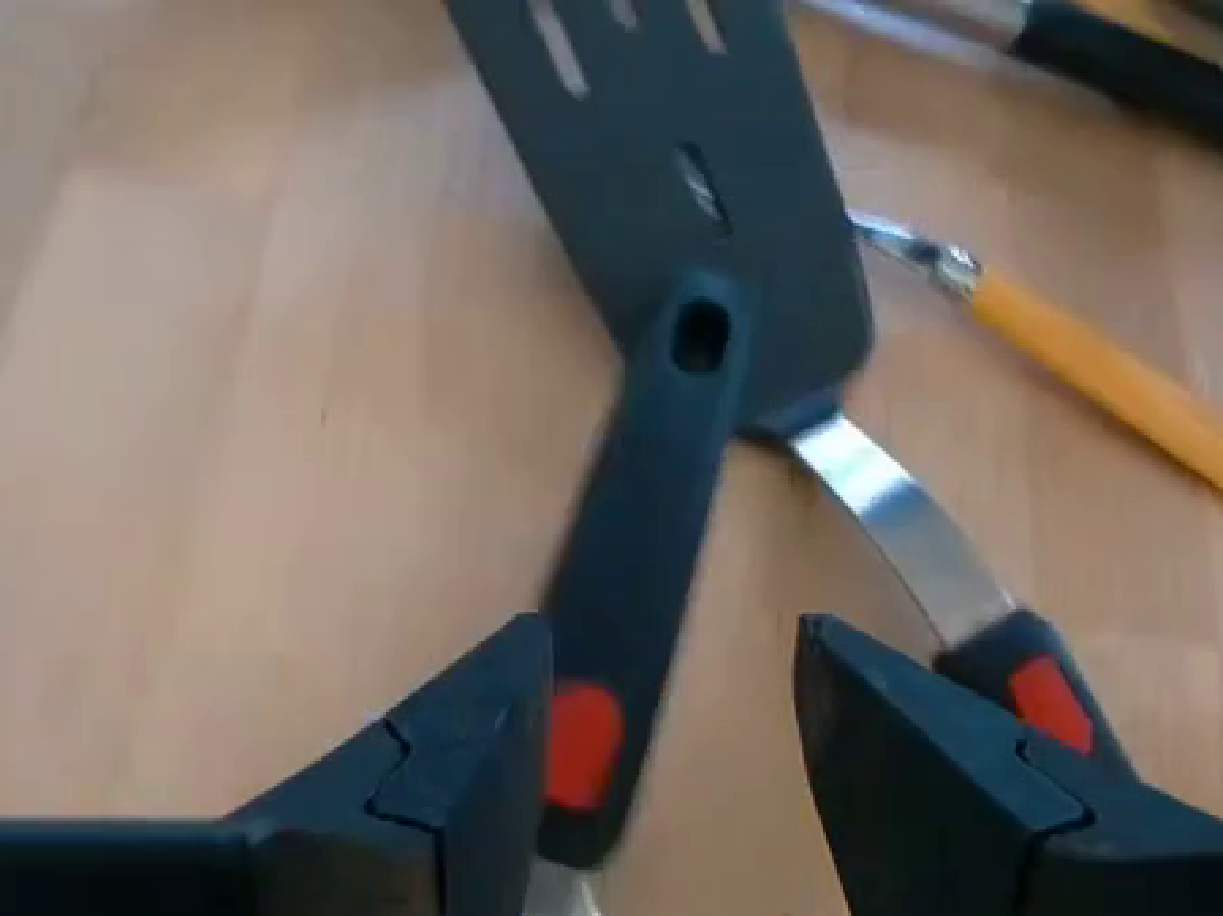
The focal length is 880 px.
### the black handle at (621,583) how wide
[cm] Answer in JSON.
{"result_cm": 2.3}

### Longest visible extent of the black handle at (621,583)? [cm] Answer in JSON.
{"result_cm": 11.4}

